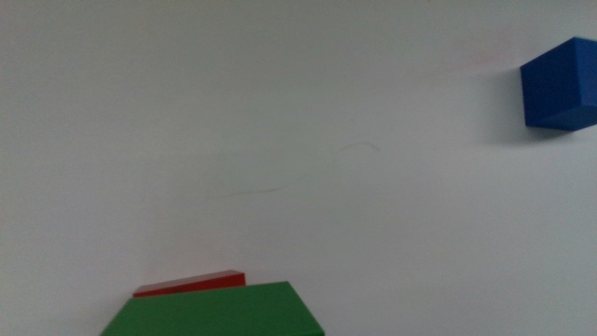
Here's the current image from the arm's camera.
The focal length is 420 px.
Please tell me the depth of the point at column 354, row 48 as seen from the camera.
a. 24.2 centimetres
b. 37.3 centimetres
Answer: a.
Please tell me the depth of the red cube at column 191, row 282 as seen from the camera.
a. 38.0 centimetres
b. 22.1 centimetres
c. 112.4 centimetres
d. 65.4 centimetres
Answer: b.
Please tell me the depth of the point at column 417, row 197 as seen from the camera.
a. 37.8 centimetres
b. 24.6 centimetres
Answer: b.
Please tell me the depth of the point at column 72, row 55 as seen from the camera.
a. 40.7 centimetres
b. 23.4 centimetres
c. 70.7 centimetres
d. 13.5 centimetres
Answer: b.
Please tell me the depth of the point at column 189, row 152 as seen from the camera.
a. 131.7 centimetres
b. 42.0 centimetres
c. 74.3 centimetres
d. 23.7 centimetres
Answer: d.
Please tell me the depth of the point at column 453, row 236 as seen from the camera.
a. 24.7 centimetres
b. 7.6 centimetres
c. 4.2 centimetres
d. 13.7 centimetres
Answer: a.
